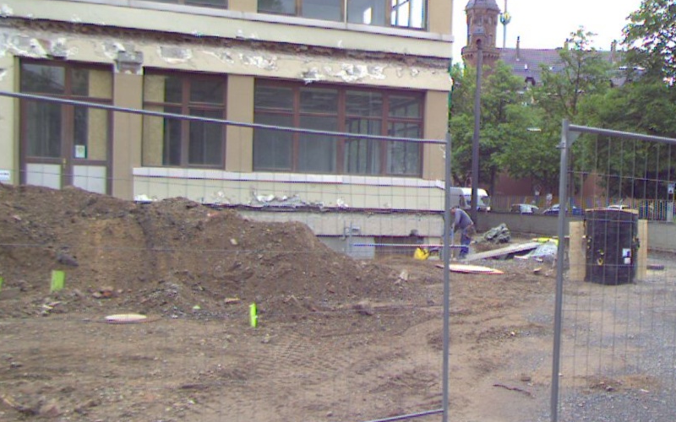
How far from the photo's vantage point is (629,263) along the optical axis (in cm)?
1658

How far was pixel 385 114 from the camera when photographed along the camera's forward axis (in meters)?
25.0

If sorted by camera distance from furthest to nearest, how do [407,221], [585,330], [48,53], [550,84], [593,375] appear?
[550,84] > [407,221] > [48,53] > [585,330] > [593,375]

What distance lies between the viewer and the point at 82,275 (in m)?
12.1

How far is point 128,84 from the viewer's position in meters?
22.9

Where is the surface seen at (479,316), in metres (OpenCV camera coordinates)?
(1.86, 1.33, 10.70)

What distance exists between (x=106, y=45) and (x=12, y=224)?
1104cm

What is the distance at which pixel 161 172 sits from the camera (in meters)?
23.1

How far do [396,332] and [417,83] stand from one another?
17089 mm

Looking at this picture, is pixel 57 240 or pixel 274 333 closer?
pixel 274 333

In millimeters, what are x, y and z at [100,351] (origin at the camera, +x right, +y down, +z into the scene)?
(-2062, 1195, 7660)

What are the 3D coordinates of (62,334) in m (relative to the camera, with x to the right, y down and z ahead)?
(-2.60, 1.15, 8.40)

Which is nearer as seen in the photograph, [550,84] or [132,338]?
[132,338]

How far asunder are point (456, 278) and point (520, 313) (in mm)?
3750

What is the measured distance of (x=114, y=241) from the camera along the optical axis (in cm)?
1268

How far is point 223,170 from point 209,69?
269 centimetres

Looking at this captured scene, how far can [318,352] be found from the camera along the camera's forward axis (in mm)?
7758

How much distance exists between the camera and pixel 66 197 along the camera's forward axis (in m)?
13.5

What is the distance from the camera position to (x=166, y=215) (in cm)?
1330

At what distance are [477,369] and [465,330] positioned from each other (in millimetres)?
1555

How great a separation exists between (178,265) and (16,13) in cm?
1271

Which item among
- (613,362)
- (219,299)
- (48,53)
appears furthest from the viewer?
(48,53)

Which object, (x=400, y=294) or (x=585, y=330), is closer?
(x=585, y=330)
